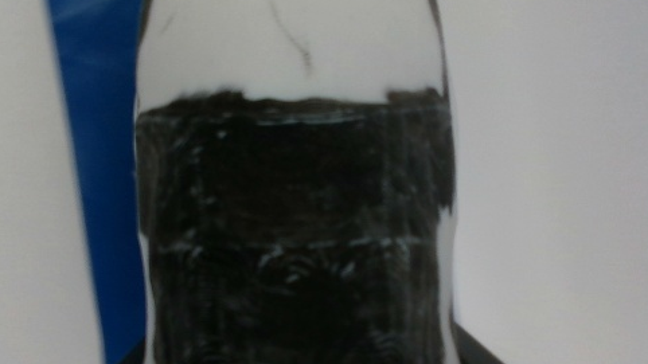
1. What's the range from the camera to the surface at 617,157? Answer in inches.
I'd say 9.0 in.
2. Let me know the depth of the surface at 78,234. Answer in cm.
Maybe 20.0 cm.
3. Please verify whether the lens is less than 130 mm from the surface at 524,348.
nope
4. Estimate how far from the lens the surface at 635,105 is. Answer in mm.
Depth: 231 mm.
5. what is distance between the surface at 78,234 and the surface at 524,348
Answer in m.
approx 0.163 m
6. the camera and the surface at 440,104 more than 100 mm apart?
yep
